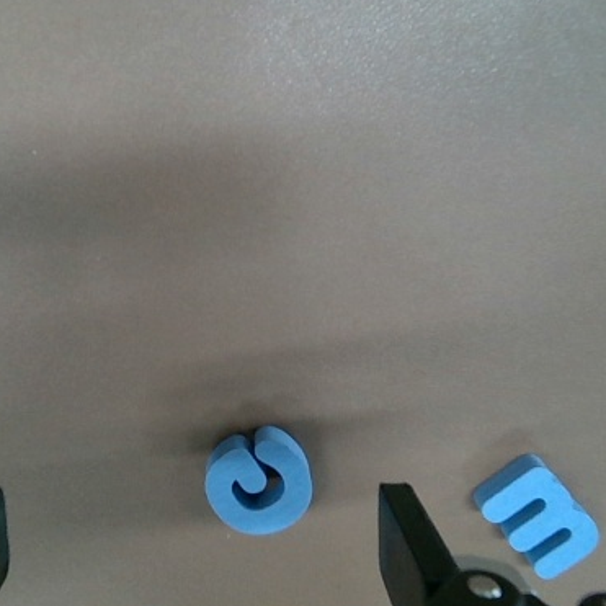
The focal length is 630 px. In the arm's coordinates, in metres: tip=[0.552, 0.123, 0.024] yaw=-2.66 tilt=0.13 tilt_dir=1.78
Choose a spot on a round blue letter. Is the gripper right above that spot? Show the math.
Round blue letter: pixel (260, 481)
Spot straight below the gripper: (201, 435)
Offset right in the image ≈ 0.018 m
Offset up in the image ≈ -0.011 m
Image right, in the arm's axes = (cos(yaw), sin(yaw)) = (cos(-2.66), sin(-2.66)) = (-0.886, -0.463)
Image up, in the arm's axes = (-sin(yaw), cos(yaw)) = (0.463, -0.886)
Move = offset right × image right + offset up × image up = 0.018 × (-0.886, -0.463) + (-0.011) × (0.463, -0.886) = (-0.021, 0.001) m
New position = tip + move = (0.552, 0.123) + (-0.021, 0.001) = (0.531, 0.124) m
Length of the move = √((-0.021)² + 0.001²) = 0.021 m
Lined up (within 0.02 m)? 0.021 ≥ 0.02, so no
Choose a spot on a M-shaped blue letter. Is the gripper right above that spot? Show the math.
M-shaped blue letter: pixel (538, 515)
Spot straight below the gripper: (201, 435)
Offset right in the image ≈ 0.103 m
Offset up in the image ≈ -0.023 m
Image right, in the arm's axes = (cos(yaw), sin(yaw)) = (cos(-2.66), sin(-2.66)) = (-0.886, -0.463)
Image up, in the arm's axes = (-sin(yaw), cos(yaw)) = (0.463, -0.886)
Move = offset right × image right + offset up × image up = 0.103 × (-0.886, -0.463) + (-0.023) × (0.463, -0.886) = (-0.102, -0.027) m
New position = tip + move = (0.552, 0.123) + (-0.102, -0.027) = (0.450, 0.096) m
Length of the move = √((-0.102)² + (-0.027)²) = 0.106 m
Lined up (within 0.02 m)? 0.106 ≥ 0.02, so no
